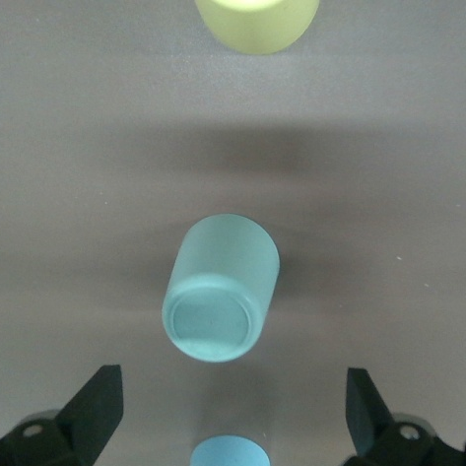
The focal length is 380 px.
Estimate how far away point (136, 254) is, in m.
0.287
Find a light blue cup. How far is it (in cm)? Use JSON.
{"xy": [229, 455], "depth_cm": 33.2}
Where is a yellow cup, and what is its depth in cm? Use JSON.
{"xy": [256, 23], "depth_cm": 17.6}
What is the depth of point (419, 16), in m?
0.228
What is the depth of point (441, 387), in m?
0.322
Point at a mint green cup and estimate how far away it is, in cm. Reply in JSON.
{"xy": [219, 301], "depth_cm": 20.4}
